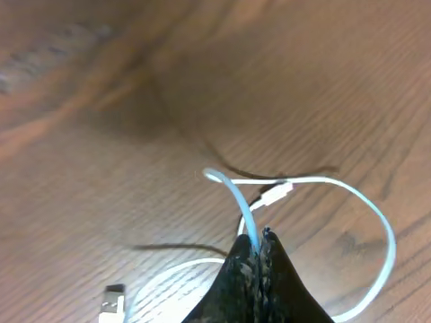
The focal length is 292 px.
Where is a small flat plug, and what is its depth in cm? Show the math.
Position in the image: (110, 301)
Edge pixels: (102, 303), (124, 303)
Size in the image = 124 - 102 = 22 px
True size ~ 1.4 cm
Distance = focal length * true size / size in the image = 292 * 1.4 / 22 = 18.6 cm
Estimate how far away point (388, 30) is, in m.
0.24
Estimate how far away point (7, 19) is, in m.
0.18
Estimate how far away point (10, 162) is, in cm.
18.0
